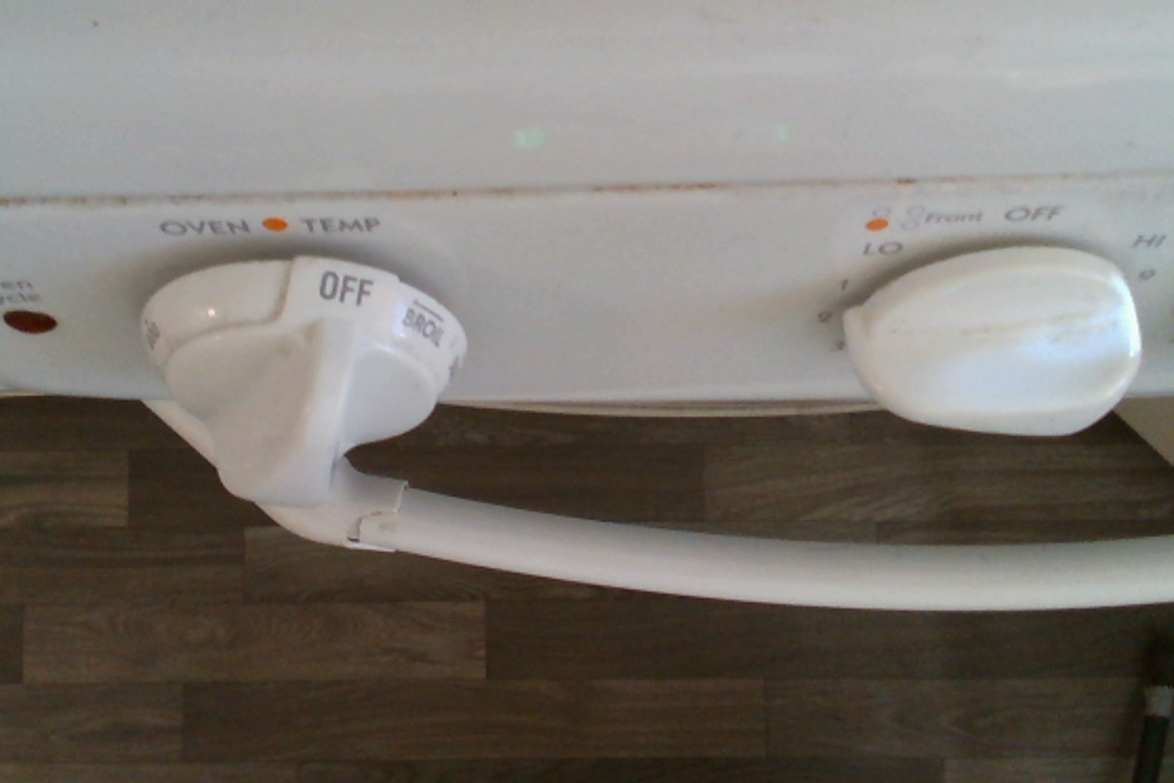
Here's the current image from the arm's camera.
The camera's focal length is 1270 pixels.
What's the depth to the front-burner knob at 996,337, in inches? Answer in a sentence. Looking through the camera, the front-burner knob at 996,337 is about 9.0 inches away.
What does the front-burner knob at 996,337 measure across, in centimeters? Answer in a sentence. The real width of the front-burner knob at 996,337 is roughly 3.4 centimeters.
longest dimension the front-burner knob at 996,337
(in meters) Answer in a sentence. The object referred to as the front-burner knob at 996,337 is roughly 0.051 meters long.
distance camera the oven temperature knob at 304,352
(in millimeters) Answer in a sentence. The distance between the lens and the oven temperature knob at 304,352 is 214 millimeters.
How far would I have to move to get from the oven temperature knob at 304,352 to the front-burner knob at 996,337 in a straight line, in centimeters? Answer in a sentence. Measured in 3D, the distance from the oven temperature knob at 304,352 to the front-burner knob at 996,337 is 12.1 centimeters.
